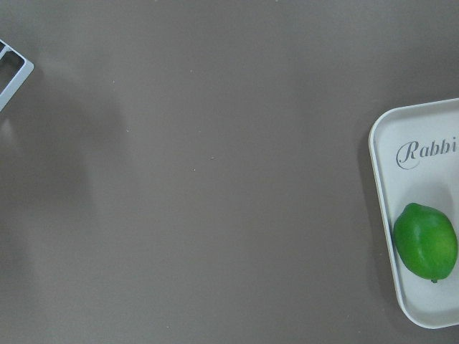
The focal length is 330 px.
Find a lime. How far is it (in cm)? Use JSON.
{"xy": [424, 236], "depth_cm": 29.3}
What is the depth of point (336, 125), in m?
0.344
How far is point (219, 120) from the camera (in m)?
0.342
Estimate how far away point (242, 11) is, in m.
0.347
